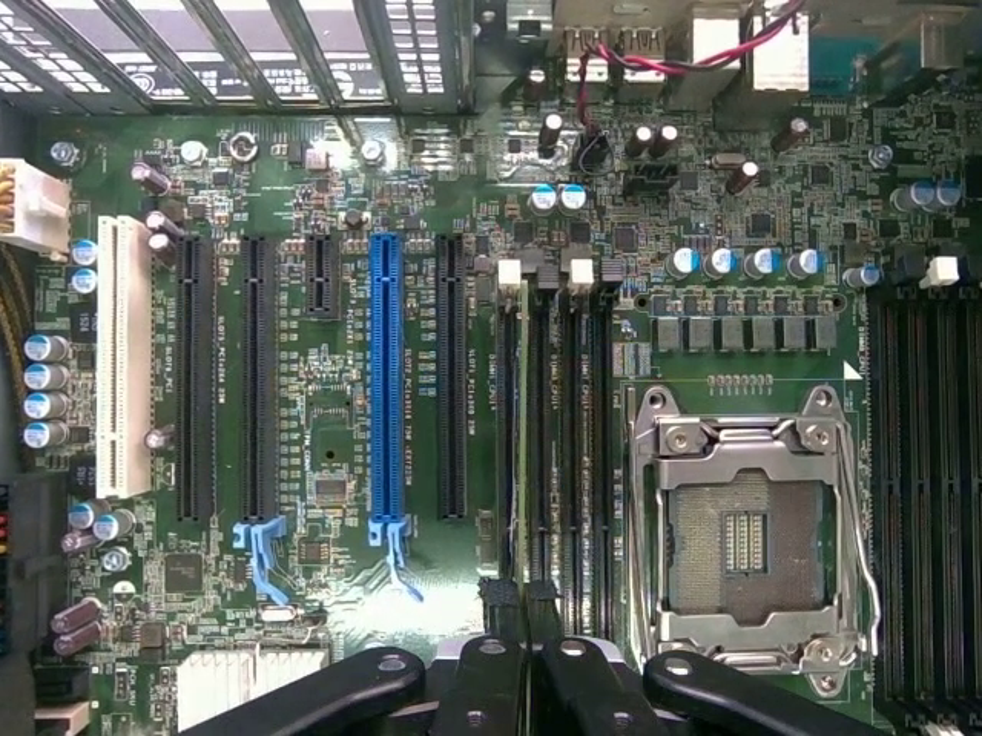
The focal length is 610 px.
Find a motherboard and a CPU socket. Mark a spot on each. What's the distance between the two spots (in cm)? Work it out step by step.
Motherboard: pixel (415, 367), depth ≈ 19.8 cm
CPU socket: pixel (748, 566), depth ≈ 19.7 cm
Gap in the image plane ≈ 12.8 cm
Depth gap = 19.8 - 19.7 = 0.1 cm
Distance = √(gap in the image plane² + depth gap²) = √(12.8² + 0.1²) = 12.8 cm
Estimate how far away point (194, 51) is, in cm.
16.5
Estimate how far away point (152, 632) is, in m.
0.194
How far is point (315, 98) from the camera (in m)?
0.192
